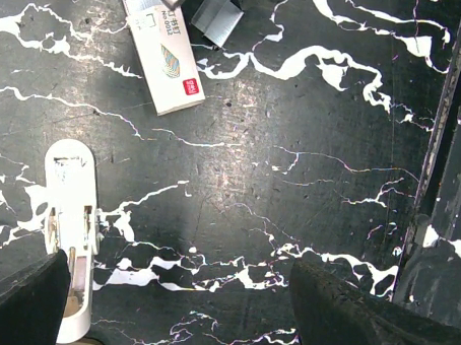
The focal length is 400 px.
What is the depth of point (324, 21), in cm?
24.4
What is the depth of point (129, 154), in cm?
23.9
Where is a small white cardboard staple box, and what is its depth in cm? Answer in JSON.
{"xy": [162, 45], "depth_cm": 21.4}
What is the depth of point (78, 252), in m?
0.215
